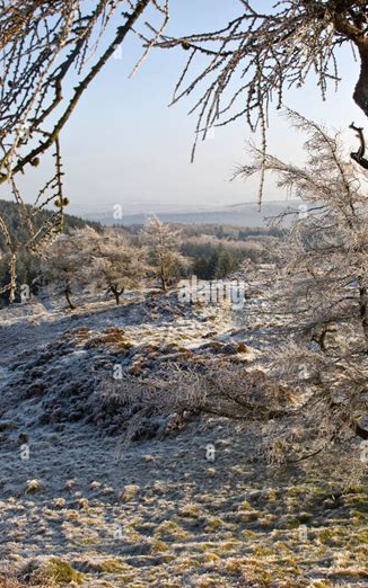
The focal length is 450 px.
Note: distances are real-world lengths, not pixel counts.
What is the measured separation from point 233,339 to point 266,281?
13235 mm

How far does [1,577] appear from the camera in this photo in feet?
21.4

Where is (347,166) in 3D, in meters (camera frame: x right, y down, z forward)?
(2.84, -2.21, 7.77)

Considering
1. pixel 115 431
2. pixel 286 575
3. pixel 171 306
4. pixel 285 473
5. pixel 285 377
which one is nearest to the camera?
pixel 286 575

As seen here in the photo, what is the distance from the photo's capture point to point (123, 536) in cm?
904

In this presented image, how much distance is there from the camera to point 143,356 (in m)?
20.7

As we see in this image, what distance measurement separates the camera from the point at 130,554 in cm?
810

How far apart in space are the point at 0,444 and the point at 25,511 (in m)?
6.30

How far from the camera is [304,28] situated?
2075mm

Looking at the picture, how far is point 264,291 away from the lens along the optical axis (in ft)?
32.0

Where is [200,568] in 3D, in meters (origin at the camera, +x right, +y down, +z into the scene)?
(0.25, 4.29, 6.74)

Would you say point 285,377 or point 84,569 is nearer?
point 84,569

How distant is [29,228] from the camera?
5.05 ft

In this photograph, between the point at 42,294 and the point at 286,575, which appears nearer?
the point at 286,575

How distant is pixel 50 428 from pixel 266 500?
10248 millimetres

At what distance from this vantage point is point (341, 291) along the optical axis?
8.01 m

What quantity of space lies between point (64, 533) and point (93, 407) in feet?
28.4

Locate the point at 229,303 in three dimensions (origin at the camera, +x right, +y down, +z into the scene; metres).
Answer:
(3.12, 0.68, 30.24)

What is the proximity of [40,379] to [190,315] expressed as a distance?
994 centimetres

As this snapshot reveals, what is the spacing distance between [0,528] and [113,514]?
8.13 ft

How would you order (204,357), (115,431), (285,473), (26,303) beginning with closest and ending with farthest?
(285,473), (115,431), (204,357), (26,303)

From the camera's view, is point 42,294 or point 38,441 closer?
point 38,441

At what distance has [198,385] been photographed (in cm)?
858
